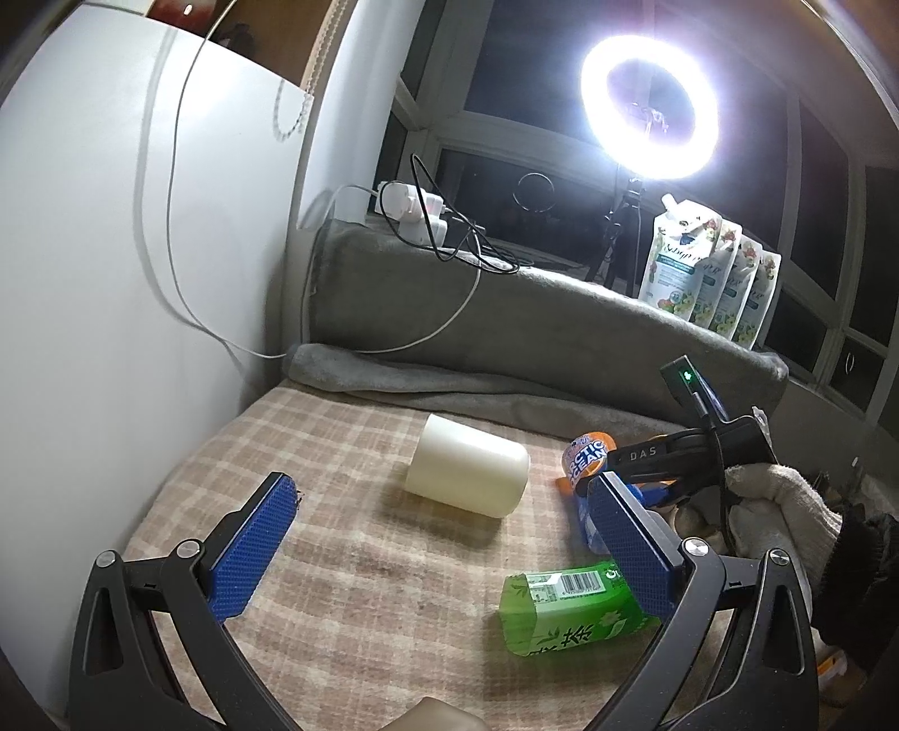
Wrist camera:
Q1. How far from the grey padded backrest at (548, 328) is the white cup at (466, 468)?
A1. roughly 10 in

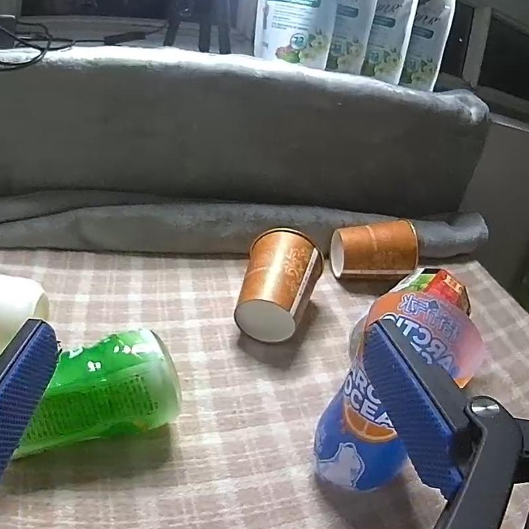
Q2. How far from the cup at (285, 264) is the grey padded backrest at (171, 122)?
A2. roughly 7 in

